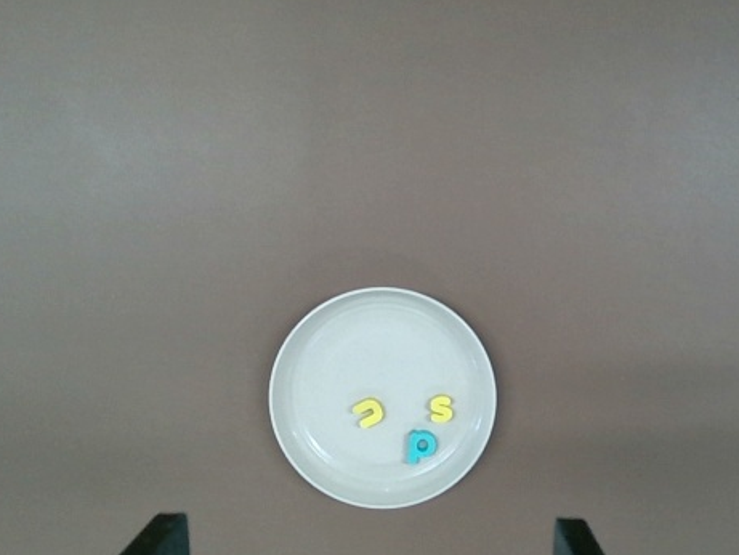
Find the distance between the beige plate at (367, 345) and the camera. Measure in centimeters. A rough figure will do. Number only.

55

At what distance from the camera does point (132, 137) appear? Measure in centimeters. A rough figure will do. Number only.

56

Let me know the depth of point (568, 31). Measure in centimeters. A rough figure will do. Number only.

52

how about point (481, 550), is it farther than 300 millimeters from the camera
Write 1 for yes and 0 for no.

1

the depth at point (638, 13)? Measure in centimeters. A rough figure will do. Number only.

52

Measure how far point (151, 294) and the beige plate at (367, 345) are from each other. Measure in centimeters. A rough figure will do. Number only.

20

